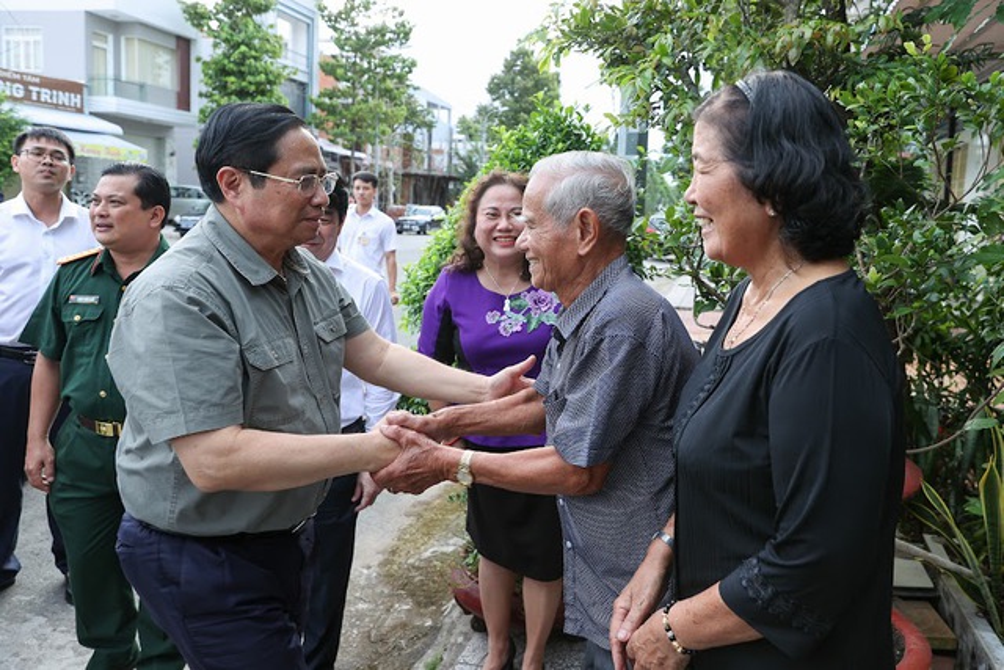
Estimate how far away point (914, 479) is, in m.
3.043
